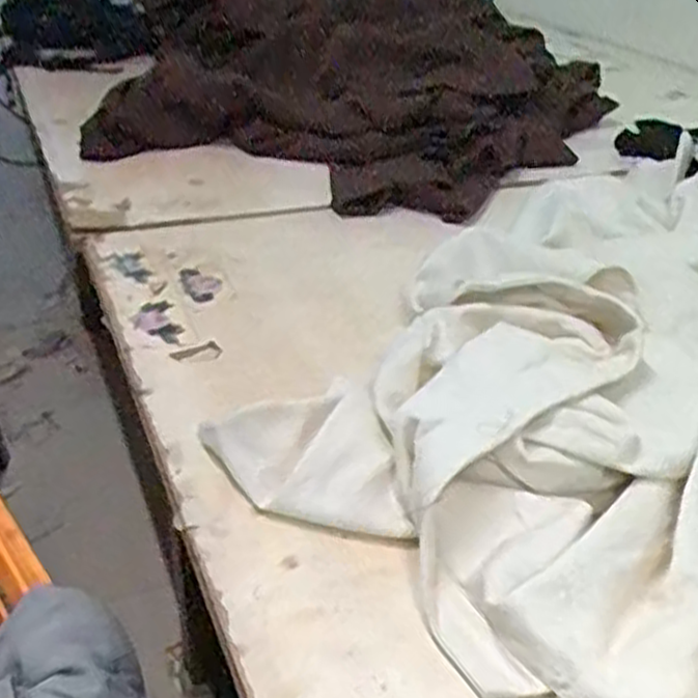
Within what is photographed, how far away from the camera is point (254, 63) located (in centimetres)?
115.3

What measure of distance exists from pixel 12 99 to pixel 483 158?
0.71m

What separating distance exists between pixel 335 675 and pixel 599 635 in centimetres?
13.2

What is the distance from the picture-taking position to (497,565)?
1.436ft

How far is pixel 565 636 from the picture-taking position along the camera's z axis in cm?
40.9

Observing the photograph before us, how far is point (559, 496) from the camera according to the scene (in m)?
0.48

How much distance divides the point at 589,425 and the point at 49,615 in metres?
0.41

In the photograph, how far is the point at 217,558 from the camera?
0.48m

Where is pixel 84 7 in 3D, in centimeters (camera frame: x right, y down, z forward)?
(-45.4, -58.5, 141.9)

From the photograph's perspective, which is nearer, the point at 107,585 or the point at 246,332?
the point at 246,332

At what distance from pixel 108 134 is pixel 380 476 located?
0.65 meters

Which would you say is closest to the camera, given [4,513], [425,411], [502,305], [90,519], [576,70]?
[425,411]

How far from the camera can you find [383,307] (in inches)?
27.70

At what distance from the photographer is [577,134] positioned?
1.09 metres

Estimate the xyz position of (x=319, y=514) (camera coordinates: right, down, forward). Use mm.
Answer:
(-17, 98, 497)

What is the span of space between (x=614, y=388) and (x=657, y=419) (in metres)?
0.03

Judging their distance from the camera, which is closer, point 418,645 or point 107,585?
point 418,645

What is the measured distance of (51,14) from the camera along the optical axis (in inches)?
52.63

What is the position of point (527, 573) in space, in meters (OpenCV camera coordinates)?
(0.090, 0.114, 0.426)

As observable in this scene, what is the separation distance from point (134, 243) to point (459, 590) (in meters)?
0.50

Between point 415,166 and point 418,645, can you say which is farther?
point 415,166

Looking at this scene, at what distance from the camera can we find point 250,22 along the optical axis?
140.7 cm

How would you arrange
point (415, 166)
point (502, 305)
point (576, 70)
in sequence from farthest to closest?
point (576, 70) → point (415, 166) → point (502, 305)
